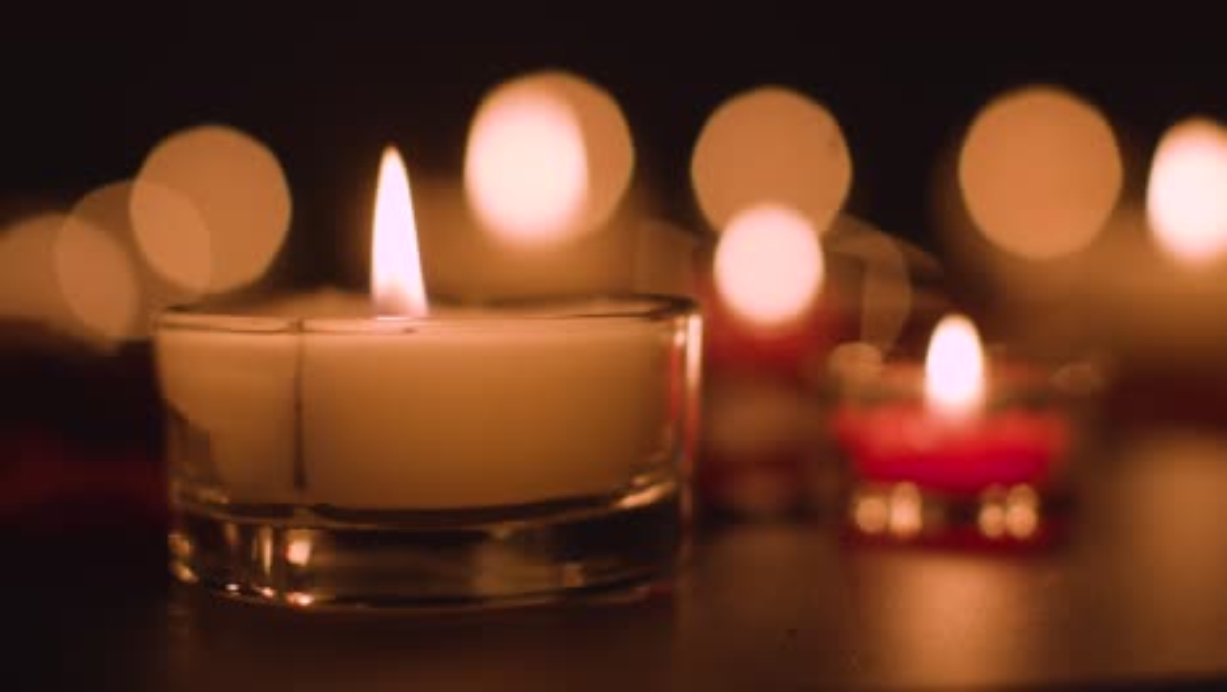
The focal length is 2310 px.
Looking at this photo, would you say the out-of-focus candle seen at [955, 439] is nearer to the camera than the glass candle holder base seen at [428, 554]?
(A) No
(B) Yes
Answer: (A) No
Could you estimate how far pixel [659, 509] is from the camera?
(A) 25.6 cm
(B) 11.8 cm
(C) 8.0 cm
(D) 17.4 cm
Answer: (A) 25.6 cm
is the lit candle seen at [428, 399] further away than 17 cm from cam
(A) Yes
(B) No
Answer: (A) Yes
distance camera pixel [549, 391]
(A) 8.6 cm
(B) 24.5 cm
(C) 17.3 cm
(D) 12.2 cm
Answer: (B) 24.5 cm
